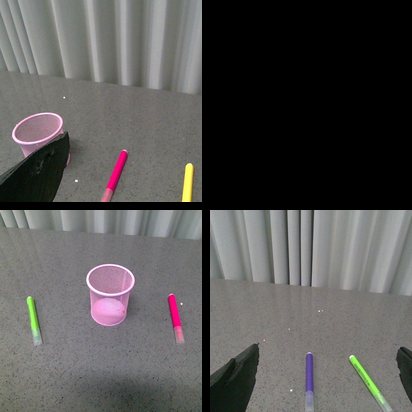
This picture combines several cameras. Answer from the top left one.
How far back from the lens is the pink pen at 115,174? In millimetres, please.
The depth of the pink pen at 115,174 is 353 mm.
How far back from the lens is the yellow pen at 187,186? In millimetres, please.
The depth of the yellow pen at 187,186 is 332 mm.
The gripper needs to line up with the yellow pen at 187,186; what side-to-side move does that take? In millimetres, please.
The horizontal offset in the image from the tool tip to the yellow pen at 187,186 is 98 mm to the right.
How far should the hand move laterally to line up with the pink pen at 115,174? In millimetres, please.
The lateral shift required before the jaws line up with the pink pen at 115,174 is 36 mm to the left.
how far is the pink pen at 115,174 off the gripper line vertically in the hand cam
In millimetres, please.
On the wrist cam picture, the pink pen at 115,174 is away from where the fingers aim, vertically, by 231 mm down.
